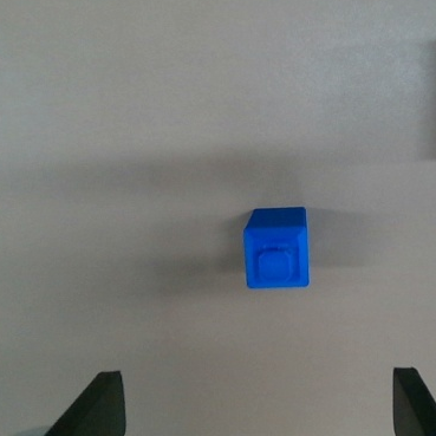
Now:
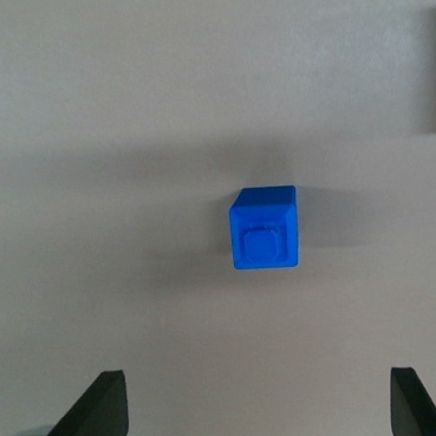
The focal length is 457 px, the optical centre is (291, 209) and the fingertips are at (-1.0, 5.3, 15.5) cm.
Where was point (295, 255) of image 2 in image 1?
[307, 275]
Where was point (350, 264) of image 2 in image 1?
[359, 282]
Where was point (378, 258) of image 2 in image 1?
[386, 277]
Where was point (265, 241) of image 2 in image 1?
[278, 261]
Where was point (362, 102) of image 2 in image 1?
[371, 128]
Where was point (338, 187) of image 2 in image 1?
[347, 209]
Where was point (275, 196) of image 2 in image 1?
[288, 219]
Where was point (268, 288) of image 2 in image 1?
[278, 306]
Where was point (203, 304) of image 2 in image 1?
[213, 320]
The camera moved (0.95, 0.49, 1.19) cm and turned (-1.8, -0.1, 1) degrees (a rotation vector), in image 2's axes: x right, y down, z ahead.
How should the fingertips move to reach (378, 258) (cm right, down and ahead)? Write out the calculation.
In image 1: (386, 277)
Lens distortion: small
Without the rotation = (386, 277) rotated by (1.8, 0.1, -1) degrees = (387, 261)
Shift in x = 387 − 378 = 9 px, too small to triangulate
Depth ≈ 38.9 cm
Right of the camera = (x − centre x) × depth / focal length = (378 − 291) × 38.9 / 457 = 7.4 cm
Down from the camera = (y − centre y) × depth / focal length = (258 − 209) × 38.9 / 457 = 4.2 cm
From the fingertips = (right, down, depth) − fingertips = (7.4, 4.2, 38.9) − (-1.0, 5.3, 15.5) = (8.4, -1.1, 23.4) cm
Between the fingers? no
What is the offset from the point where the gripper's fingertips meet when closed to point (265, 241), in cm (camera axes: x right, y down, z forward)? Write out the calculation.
In image 1: (278, 261)
Lens distortion: small
Without the rotation = (278, 261) rotated by (1.8, 0.1, -1) degrees = (280, 247)
Shift in x = 280 − 265 = 15 px
Pixels from centre = 280 − 291 = -11 px
Depth = (focal length × move right − pixels from centre × move ahead) / shift = (457 × 0.95 − (-11) × 1.19) / 15 = (434.15 − (-13.09)) / 15 = 447.24 / 15 = 29.8 cm
Right of the camera = (x − centre x) × depth / focal length = (265 − 291) × 29.8 / 457 = -1.7 cm
Down from the camera = (y − centre y) × depth / focal length = (241 − 209) × 29.8 / 457 = 2.1 cm
From the fingertips = (right, down, depth) − fingertips = (-1.7, 2.1, 29.8) − (-1.0, 5.3, 15.5) = (-0.7, -3.2, 14.3) cm
Between the fingers? no
